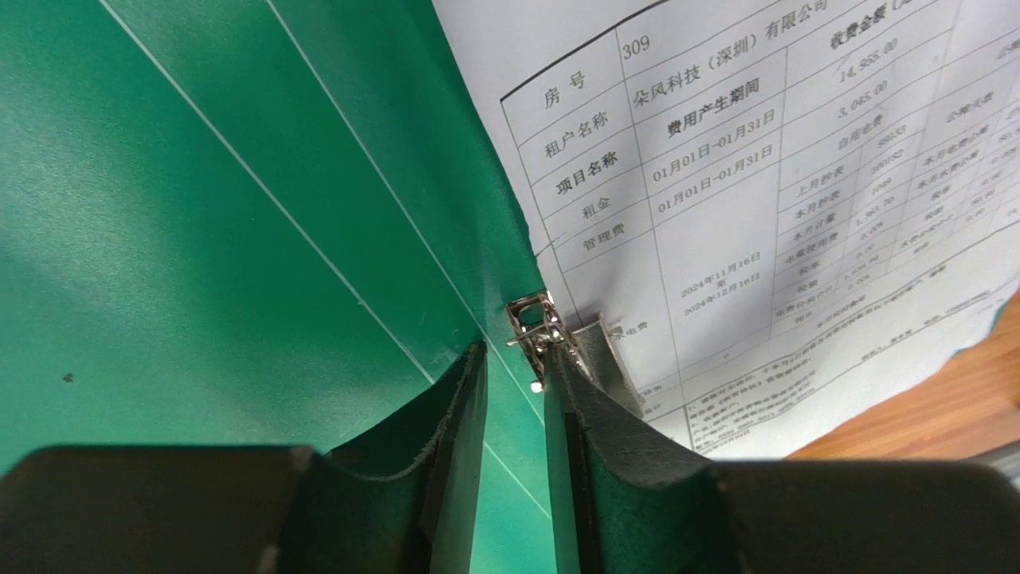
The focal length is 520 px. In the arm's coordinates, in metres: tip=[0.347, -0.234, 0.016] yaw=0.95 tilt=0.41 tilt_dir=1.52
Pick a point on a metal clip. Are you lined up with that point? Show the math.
Metal clip: at (547, 332)
Where the gripper would land: (511, 352)
Offset right in the image ≈ 0.010 m
Offset up in the image ≈ 0.006 m
Image right, in the arm's axes = (cos(yaw), sin(yaw)) = (cos(0.95), sin(0.95)) = (0.582, 0.813)
Image up, in the arm's axes = (-sin(yaw), cos(yaw)) = (-0.813, 0.582)
Move = offset right * image right + offset up * image up = 0.010 * (0.582, 0.813) + 0.006 * (-0.813, 0.582) = (0.001, 0.012) m
New position = tip + move = (0.347, -0.234) + (0.001, 0.012) = (0.348, -0.222) m
Distance to move = sqrt(0.001^2 + 0.012^2) = 0.012 m
Lined up (within 0.02 m)? 0.012 < 0.02, so yes
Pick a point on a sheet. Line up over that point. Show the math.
Sheet: at (755, 148)
Where the gripper would land: (511, 352)
Offset right in the image ≈ 0.066 m
Offset up in the image ≈ 0.055 m
Image right, in the arm's axes = (cos(yaw), sin(yaw)) = (cos(0.95), sin(0.95)) = (0.582, 0.813)
Image up, in the arm's axes = (-sin(yaw), cos(yaw)) = (-0.813, 0.582)
Move = offset right * image right + offset up * image up = 0.066 * (0.582, 0.813) + 0.055 * (-0.813, 0.582) = (-0.006, 0.086) m
New position = tip + move = (0.347, -0.234) + (-0.006, 0.086) = (0.341, -0.148) m
Distance to move = sqrt((-0.006)^2 + 0.086^2) = 0.086 m
Already lined up (within 0.02 m)? 0.086 >= 0.02, so no
